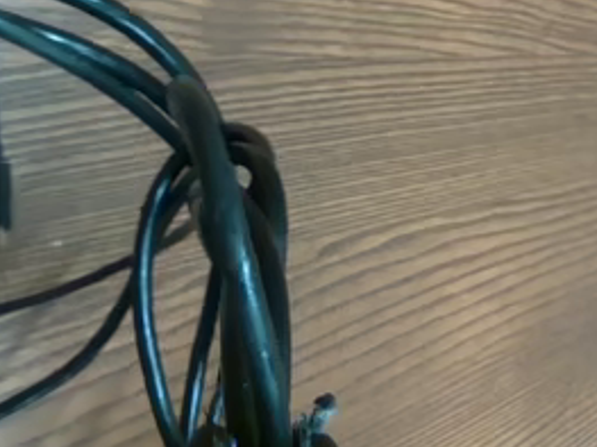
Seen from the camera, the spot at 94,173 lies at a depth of 29.0 centimetres.
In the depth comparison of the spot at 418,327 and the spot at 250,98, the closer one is the spot at 250,98.
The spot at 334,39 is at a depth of 37.1 centimetres.
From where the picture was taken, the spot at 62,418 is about 28.6 centimetres away.
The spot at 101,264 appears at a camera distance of 29.4 centimetres.
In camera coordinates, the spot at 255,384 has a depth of 9.5 centimetres.
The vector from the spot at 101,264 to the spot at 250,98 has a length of 10.4 centimetres.
